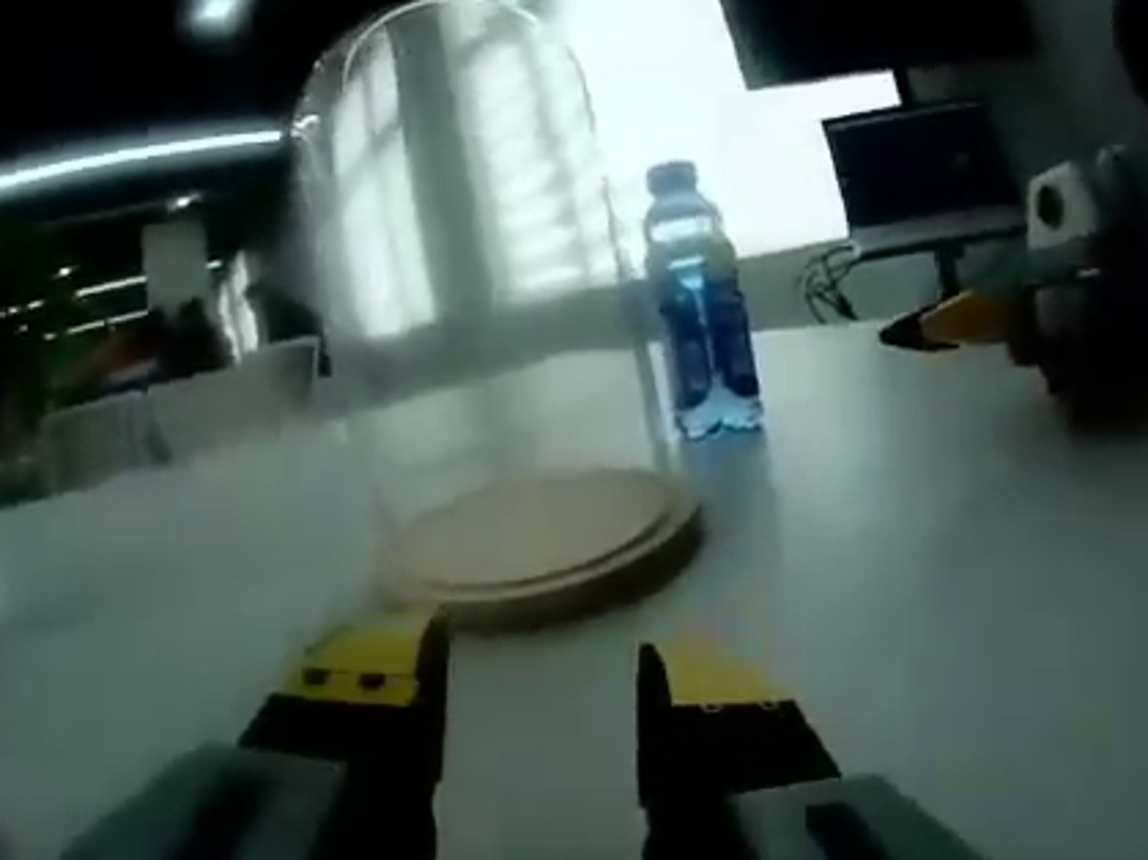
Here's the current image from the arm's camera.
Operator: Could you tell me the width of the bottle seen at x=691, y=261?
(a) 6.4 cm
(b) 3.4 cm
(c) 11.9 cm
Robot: (a) 6.4 cm
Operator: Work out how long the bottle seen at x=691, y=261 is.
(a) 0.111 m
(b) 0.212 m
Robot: (b) 0.212 m
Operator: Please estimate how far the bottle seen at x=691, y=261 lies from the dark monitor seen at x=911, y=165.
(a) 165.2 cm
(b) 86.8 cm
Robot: (b) 86.8 cm
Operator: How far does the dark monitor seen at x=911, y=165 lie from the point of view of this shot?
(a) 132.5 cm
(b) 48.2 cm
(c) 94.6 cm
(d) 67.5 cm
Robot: (c) 94.6 cm
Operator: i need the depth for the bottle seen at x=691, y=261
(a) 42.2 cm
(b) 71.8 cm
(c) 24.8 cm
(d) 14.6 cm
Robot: (a) 42.2 cm
